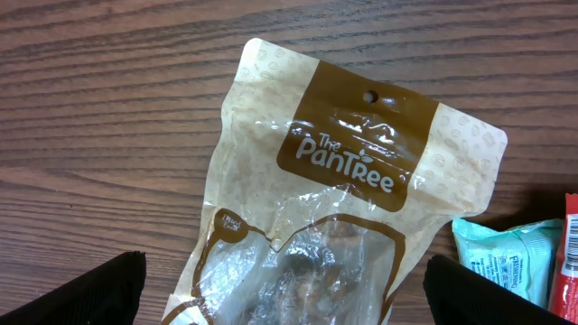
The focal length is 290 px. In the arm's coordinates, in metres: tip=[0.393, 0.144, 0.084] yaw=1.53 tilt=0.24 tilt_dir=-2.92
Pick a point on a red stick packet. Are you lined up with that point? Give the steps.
Red stick packet: at (558, 301)
Going straight down, the gripper lands at: (294, 201)
Offset right in the picture: about 0.136 m
Offset up in the picture: about -0.046 m
Picture right, in the arm's axes = (cos(yaw), sin(yaw)) = (cos(1.53), sin(1.53)) = (0.041, 0.999)
Picture up, in the arm's axes = (-sin(yaw), cos(yaw)) = (-0.999, 0.041)
Move = offset right * picture right + offset up * picture up = 0.136 * (0.041, 0.999) + (-0.046) * (-0.999, 0.041) = (0.052, 0.134) m
New position = tip + move = (0.393, 0.144) + (0.052, 0.134) = (0.445, 0.278) m
Length of the move = sqrt(0.052^2 + 0.134^2) = 0.144 m
Lined up (within 0.02 m)? 0.144 >= 0.02, so no
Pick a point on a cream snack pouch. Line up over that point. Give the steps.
Cream snack pouch: at (352, 163)
Going straight down, the gripper lands at: (294, 201)
Offset right in the picture: about 0.030 m
Offset up in the picture: about 0.022 m
Picture right, in the arm's axes = (cos(yaw), sin(yaw)) = (cos(1.53), sin(1.53)) = (0.041, 0.999)
Picture up, in the arm's axes = (-sin(yaw), cos(yaw)) = (-0.999, 0.041)
Move = offset right * picture right + offset up * picture up = 0.030 * (0.041, 0.999) + 0.022 * (-0.999, 0.041) = (-0.021, 0.031) m
New position = tip + move = (0.393, 0.144) + (-0.021, 0.031) = (0.372, 0.175) m
Length of the move = sqrt((-0.021)^2 + 0.031^2) = 0.037 m
Lined up before the move (within 0.02 m)? 0.037 >= 0.02, so no
